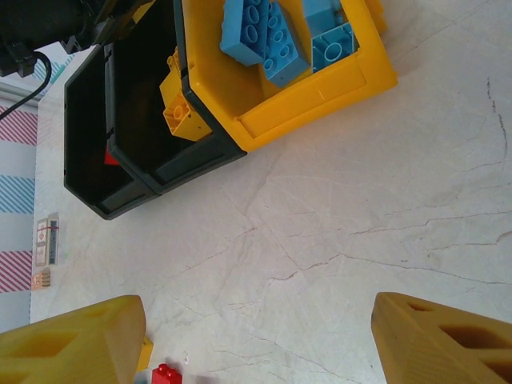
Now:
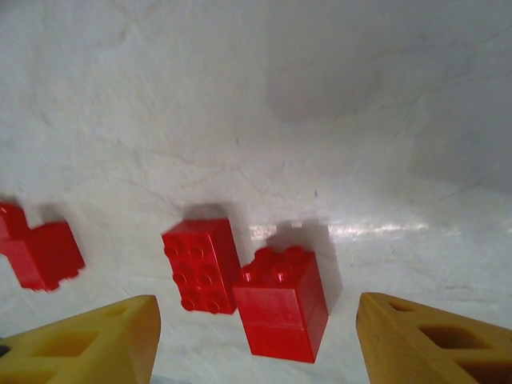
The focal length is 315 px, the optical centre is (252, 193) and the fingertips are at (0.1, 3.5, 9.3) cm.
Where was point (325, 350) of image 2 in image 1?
out of view
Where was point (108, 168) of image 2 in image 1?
[262, 361]
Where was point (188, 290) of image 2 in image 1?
out of view
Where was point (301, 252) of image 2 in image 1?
out of view
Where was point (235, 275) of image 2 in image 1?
out of view
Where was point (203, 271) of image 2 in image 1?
out of view
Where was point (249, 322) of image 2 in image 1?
out of view
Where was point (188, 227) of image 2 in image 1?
out of view
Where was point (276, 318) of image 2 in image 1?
out of view
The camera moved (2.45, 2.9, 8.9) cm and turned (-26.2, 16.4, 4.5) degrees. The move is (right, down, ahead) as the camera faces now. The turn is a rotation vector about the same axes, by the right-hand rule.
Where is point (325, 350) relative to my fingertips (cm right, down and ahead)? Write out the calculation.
Same point in image 1: out of view, so can't triangulate
Estimated depth ≈ 17.1 cm
Right of the camera = (x - centre x) · depth / focal length = (325 - 252) · 17.1 / 315 = 4.0 cm
Down from the camera = (y - centre y) · depth / focal length = (350 - 193) · 17.1 / 315 = 8.5 cm
From the fingertips = (right, down, depth) - fingertips = (4.0, 8.5, 17.1) - (0.1, 3.5, 9.3) = (3.9, 5.0, 7.8) cm
Between the fingers? no
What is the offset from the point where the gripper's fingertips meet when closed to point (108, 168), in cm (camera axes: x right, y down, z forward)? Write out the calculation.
Same point in image 1: (262, 361)
Lens distortion: small
Corrected for the turn = (262, 361) rotated by (26.2, -16.4, -4.5) degrees = (180, 207)
Disparity in x = 180 - 108 = 72 px
Pixels from centre = 180 - 252 = -72 px
Depth = (focal length · move right - pixels from centre · move ahead) / disparity = (315 · 2.45 - (-72) · 8.9) / 72 = (771.75 - (-640.8)) / 72 = 1412.55 / 72 = 19.6 cm
Right of the camera = (x - centre x) · depth / focal length = (108 - 252) · 19.6 / 315 = -9.0 cm
Down from the camera = (y - centre y) · depth / focal length = (168 - 193) · 19.6 / 315 = -1.6 cm
From the fingertips = (right, down, depth) - fingertips = (-9.0, -1.6, 19.6) - (0.1, 3.5, 9.3) = (-9.1, -5.1, 10.3) cm
Between the fingers? no
